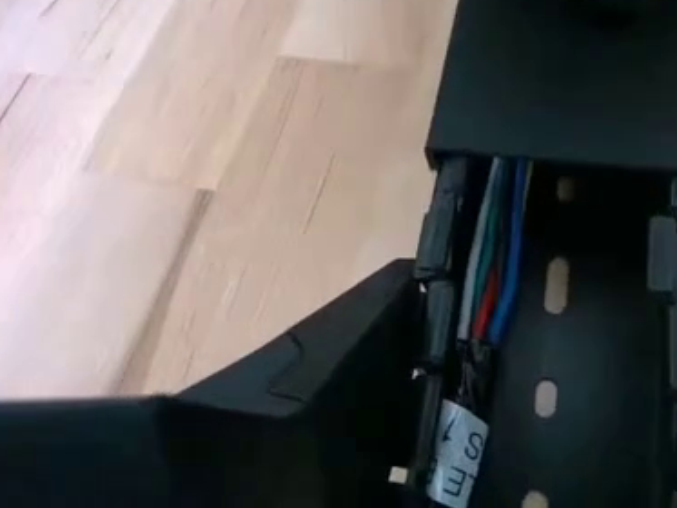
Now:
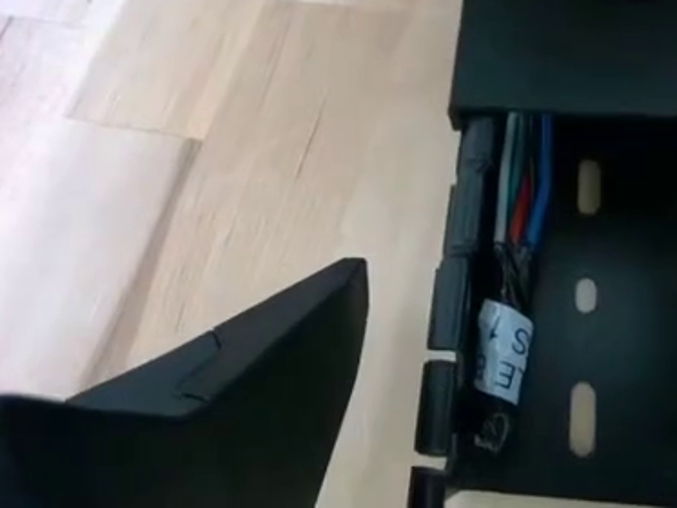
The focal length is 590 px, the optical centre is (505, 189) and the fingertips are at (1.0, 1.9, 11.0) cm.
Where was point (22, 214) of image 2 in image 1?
[33, 263]
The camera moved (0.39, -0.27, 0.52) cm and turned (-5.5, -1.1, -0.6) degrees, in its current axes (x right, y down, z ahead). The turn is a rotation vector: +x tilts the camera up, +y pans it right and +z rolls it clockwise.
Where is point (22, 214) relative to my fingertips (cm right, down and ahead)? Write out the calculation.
Same point in image 1: (33, 263)
Lens distortion: small
Without the rotation = (33, 263) rotated by (5.5, 1.1, 0.6) degrees = (54, 201)
Shift in x = 54 − 22 = 32 px
Pixels from centre = 54 − 505 = -451 px
Depth = (focal length × move right − pixels from centre × move ahead) / shift = (590 × 0.39 − (-451) × 0.52) / 32 = (230.1 − (-234.52)) / 32 = 464.62 / 32 = 14.5 cm
Right of the camera ≈ -12.1 cm
Down from the camera ≈ 0.6 cm
From the fingertips = (right, down, depth) − fingertips = (-12.1, 0.6, 14.5) − (1.0, 1.9, 11.0) = (-13.1, -1.3, 3.5) cm
Would closing now pinch that exact spot? no
